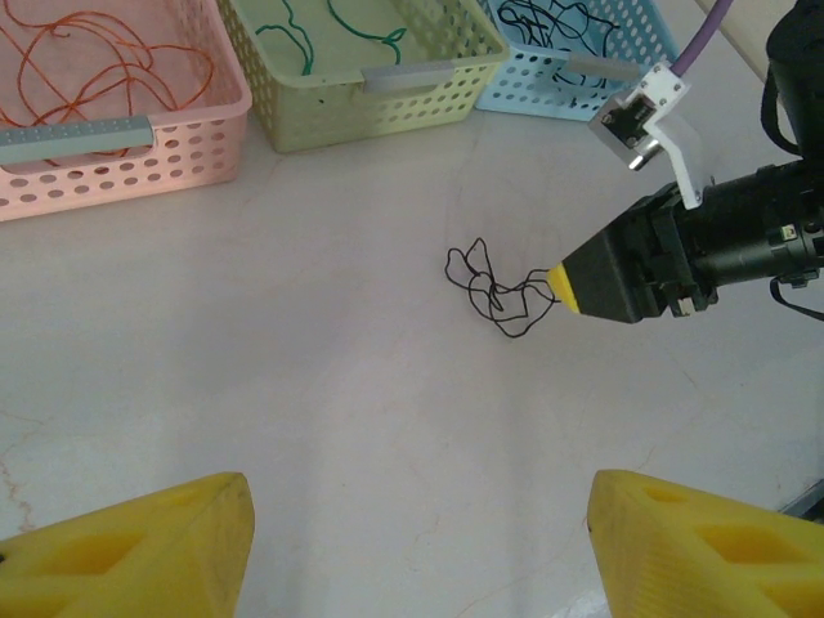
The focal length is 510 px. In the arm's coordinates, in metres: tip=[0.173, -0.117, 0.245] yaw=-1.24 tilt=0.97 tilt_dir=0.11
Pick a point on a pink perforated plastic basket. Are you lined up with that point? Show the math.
Pink perforated plastic basket: pixel (129, 161)
Going straight down, the gripper lands at: (302, 550)
Error right in the picture ≈ -0.135 m
Error up in the picture ≈ 0.221 m
Picture right, in the arm's axes = (cos(yaw), sin(yaw)) = (cos(-1.24), sin(-1.24)) = (0.325, -0.946)
Picture up, in the arm's axes = (-sin(yaw), cos(yaw)) = (0.946, 0.325)
Move = error right × picture right + error up × picture up = -0.135 × (0.325, -0.946) + 0.221 × (0.946, 0.325) = (0.165, 0.200) m
Target = tip + move = (0.173, -0.117) + (0.165, 0.200) = (0.338, 0.083) m
Length of the move = √(0.165² + 0.200²) = 0.259 m
Lined up (within 0.02 m)? 0.259 ≥ 0.02, so no
